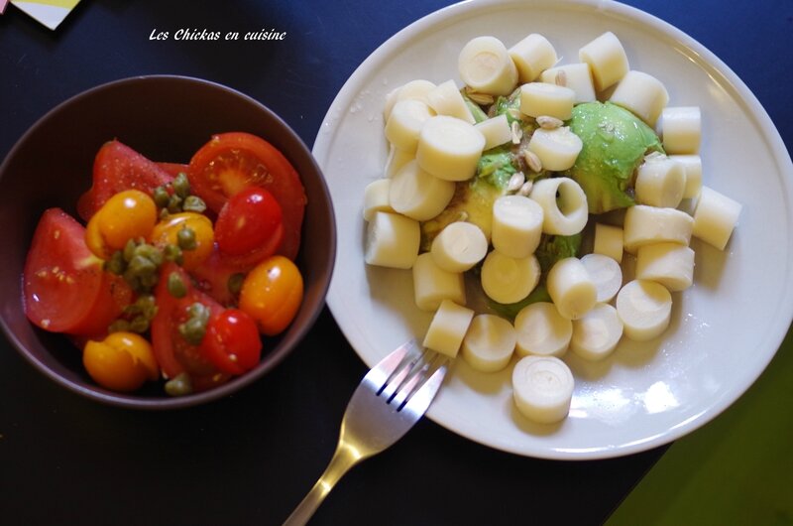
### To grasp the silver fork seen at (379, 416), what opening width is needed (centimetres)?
~2.9 centimetres

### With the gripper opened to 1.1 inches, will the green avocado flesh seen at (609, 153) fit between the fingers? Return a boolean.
false

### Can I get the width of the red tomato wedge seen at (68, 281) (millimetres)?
~35 millimetres

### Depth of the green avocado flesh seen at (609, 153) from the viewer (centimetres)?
~55.8 centimetres

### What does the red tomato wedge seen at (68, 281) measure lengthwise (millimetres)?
~53 millimetres

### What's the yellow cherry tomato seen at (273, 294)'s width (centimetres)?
~2.5 centimetres

